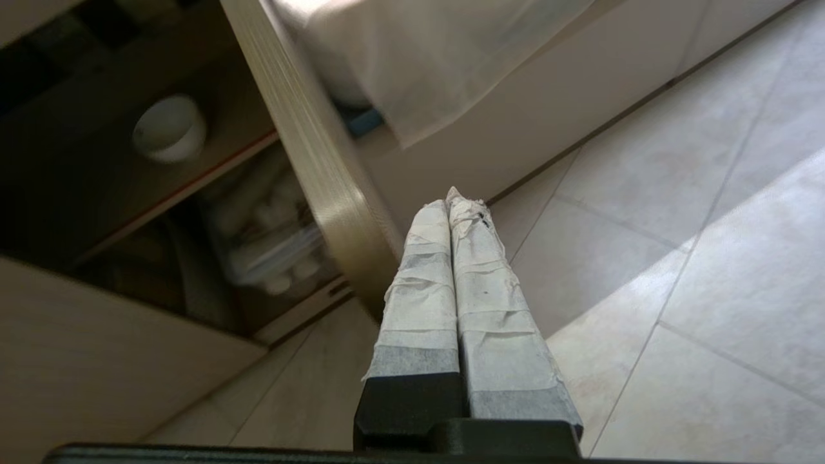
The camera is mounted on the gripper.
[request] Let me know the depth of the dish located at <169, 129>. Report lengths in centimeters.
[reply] 69.9
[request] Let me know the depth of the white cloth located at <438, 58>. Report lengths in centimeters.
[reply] 65.5
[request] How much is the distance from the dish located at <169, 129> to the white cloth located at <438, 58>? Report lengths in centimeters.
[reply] 46.8
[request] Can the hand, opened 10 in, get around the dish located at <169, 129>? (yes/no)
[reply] yes
